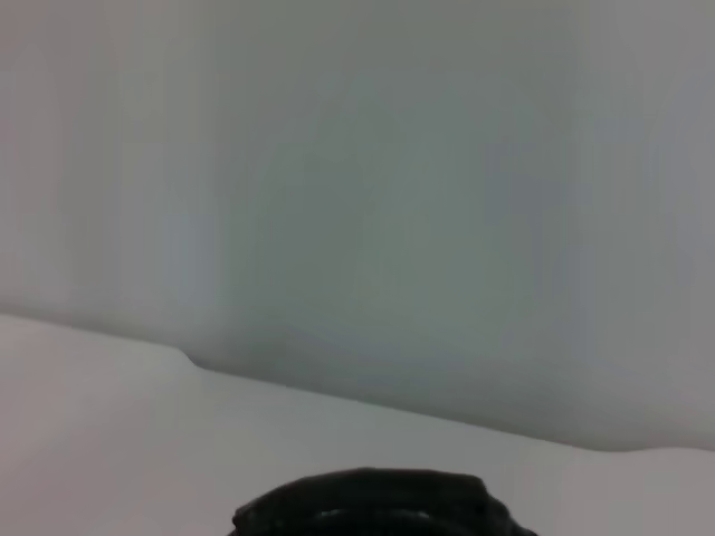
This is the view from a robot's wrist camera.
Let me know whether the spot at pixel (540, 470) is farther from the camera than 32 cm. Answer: Yep
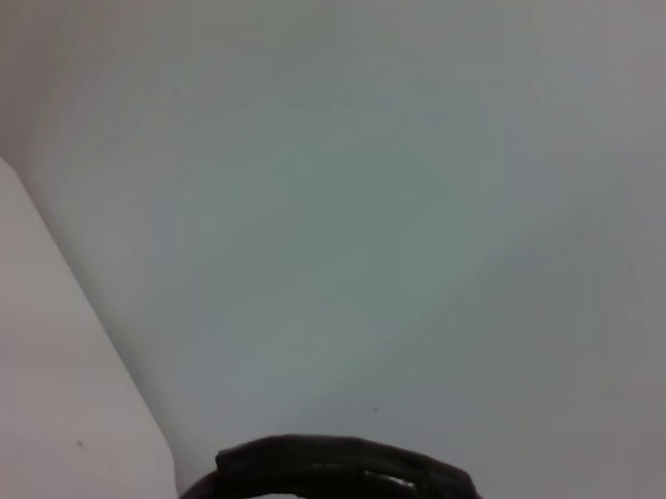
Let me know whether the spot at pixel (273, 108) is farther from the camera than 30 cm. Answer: Yep
